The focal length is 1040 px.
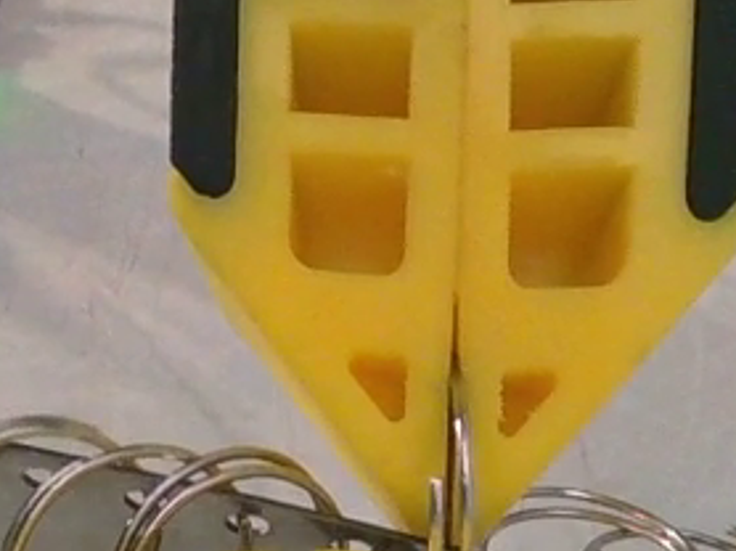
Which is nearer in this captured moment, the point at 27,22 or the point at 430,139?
the point at 430,139

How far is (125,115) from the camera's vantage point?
445 mm

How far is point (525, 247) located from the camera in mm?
96

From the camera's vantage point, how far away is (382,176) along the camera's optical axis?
0.091m

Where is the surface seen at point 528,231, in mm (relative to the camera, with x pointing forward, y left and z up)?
(95, -14, 4)

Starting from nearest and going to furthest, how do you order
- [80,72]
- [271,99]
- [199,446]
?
[271,99] < [199,446] < [80,72]

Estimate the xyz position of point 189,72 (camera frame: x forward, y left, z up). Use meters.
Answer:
(0.089, 0.016, 0.018)

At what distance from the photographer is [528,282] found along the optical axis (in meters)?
0.094

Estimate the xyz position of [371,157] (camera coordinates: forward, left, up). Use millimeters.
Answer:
(89, 0, 10)

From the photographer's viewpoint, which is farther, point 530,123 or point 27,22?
point 27,22

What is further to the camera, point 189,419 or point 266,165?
point 189,419

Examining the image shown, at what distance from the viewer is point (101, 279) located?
384 millimetres

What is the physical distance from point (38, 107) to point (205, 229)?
37.9 cm

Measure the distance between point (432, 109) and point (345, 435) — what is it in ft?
0.095

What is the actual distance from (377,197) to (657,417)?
315 mm

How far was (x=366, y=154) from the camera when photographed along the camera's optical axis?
0.089 meters

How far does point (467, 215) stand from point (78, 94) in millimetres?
393

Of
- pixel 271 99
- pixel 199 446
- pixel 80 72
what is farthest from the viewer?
pixel 80 72

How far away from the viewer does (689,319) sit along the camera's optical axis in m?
0.421

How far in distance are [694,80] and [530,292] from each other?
0.88 inches

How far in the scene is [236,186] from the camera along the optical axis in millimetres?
89

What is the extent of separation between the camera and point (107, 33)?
0.481 m
